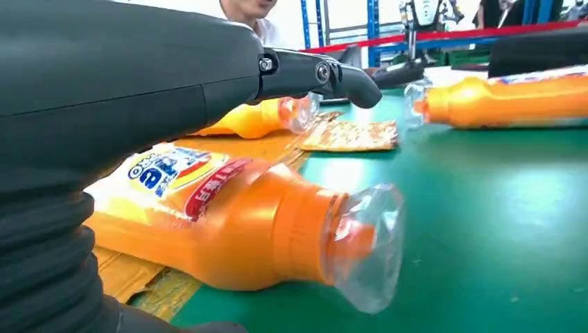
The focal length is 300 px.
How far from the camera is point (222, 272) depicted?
0.149m

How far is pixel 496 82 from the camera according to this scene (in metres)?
0.361

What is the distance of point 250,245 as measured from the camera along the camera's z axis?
0.142m

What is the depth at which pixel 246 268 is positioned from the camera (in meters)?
0.145

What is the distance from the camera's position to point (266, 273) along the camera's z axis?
14.5cm

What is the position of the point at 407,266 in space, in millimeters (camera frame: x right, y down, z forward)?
(65, 56, 170)

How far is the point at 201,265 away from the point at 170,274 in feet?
0.169

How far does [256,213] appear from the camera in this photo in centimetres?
14.4

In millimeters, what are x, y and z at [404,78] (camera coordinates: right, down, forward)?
(282, -231, 763)

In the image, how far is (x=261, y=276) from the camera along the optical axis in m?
0.147

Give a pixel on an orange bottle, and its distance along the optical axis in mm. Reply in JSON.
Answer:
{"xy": [229, 222], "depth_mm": 146}

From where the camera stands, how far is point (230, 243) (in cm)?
14.4
